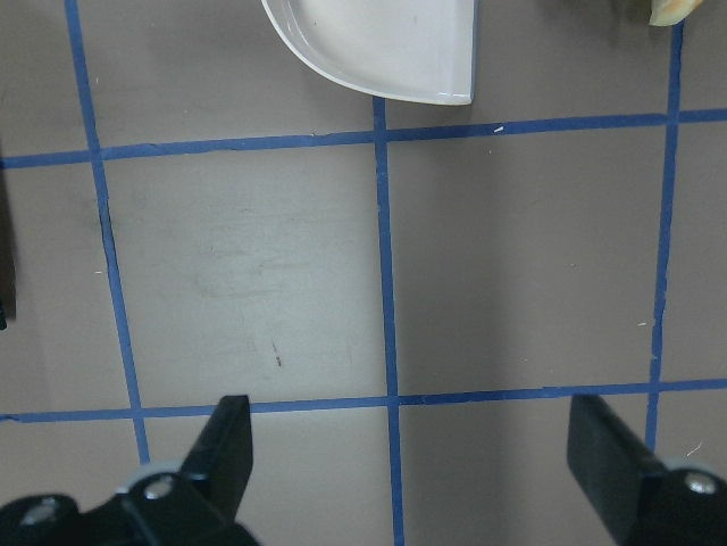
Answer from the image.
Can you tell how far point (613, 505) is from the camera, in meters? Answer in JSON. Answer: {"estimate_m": 0.115}
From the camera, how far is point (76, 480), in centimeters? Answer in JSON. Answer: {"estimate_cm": 51.2}
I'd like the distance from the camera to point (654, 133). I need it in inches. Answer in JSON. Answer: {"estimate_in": 17.1}
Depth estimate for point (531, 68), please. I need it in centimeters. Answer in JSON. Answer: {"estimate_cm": 42.5}
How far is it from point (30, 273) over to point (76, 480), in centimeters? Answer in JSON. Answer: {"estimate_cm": 20.6}
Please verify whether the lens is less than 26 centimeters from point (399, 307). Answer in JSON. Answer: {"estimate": false}
